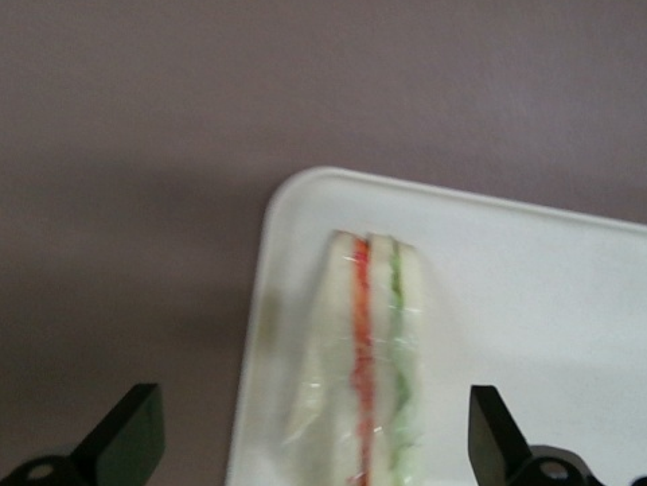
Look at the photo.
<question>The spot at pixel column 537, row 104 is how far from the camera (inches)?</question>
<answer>Close to 11 in.</answer>
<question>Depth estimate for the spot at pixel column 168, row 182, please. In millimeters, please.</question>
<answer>The spot at pixel column 168, row 182 sits about 298 mm away.</answer>
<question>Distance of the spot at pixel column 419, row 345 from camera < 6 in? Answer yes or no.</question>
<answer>no</answer>
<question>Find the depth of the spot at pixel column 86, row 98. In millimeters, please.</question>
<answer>Approximately 293 mm.</answer>
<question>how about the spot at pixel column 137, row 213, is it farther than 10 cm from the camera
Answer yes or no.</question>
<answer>yes</answer>
